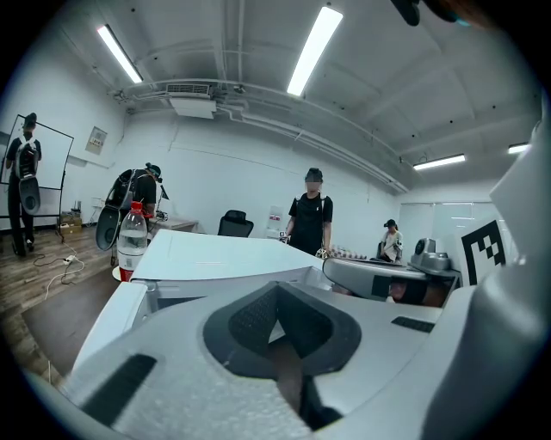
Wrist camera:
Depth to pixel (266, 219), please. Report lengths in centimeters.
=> Close to 264.2 centimeters.
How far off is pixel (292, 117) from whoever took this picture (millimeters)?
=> 2331 millimeters from the camera.
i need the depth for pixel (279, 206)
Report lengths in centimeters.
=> It's about 268.2 centimeters away.
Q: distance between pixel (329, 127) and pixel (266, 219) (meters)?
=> Estimated: 2.561 meters.
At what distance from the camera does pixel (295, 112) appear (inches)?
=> I'd say 86.0 inches.
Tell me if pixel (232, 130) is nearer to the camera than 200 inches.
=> Yes.
